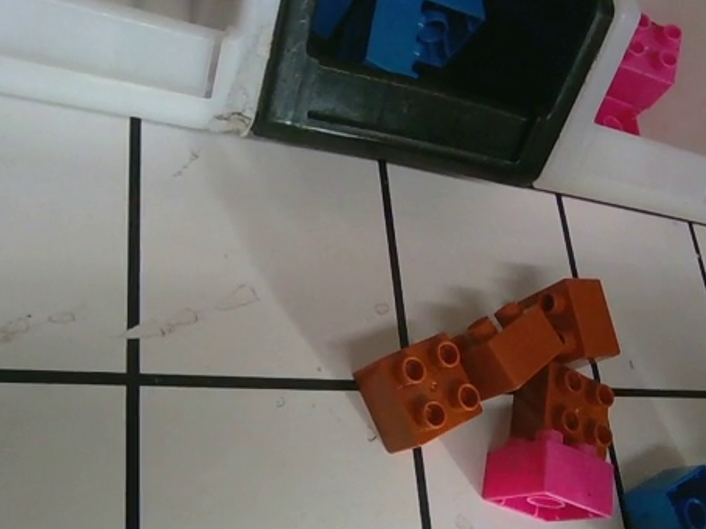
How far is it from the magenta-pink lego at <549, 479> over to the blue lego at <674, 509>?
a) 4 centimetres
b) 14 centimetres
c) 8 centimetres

c

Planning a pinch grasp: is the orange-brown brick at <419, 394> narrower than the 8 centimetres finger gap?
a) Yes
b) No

a

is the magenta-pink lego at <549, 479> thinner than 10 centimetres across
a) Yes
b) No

a

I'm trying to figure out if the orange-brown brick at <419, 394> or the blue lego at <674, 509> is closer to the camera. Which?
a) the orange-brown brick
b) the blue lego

a

